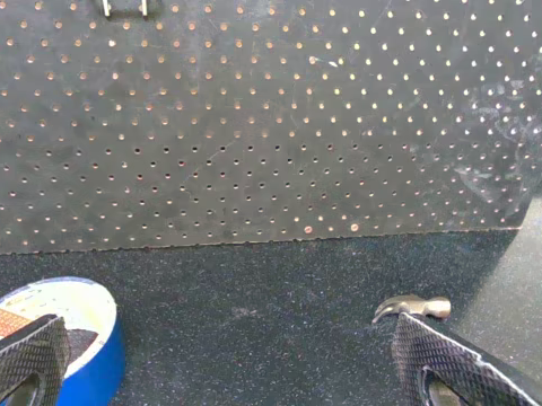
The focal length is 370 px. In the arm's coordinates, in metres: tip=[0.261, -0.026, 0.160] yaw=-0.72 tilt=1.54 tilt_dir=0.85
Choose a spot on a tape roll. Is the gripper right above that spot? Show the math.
Tape roll: pixel (90, 308)
Where the gripper would land: below the picture
Gap right in the picture ≈ -0.103 m
Gap up in the picture ≈ 0.125 m
Picture right, in the arm's axes = (cos(yaw), sin(yaw)) = (cos(-0.72), sin(-0.72)) = (0.752, -0.659)
Picture up, in the arm's axes = (-sin(yaw), cos(yaw)) = (0.659, 0.752)
Move = gap right × picture right + gap up × picture up = -0.103 × (0.752, -0.659) + 0.125 × (0.659, 0.752) = (0.005, 0.162) m
Goal = tip + move = (0.261, -0.026) + (0.005, 0.162) = (0.266, 0.136) m
Distance to move = √(0.005² + 0.162²) = 0.162 m
Lined up (within 0.02 m)? 0.162 ≥ 0.02, so no
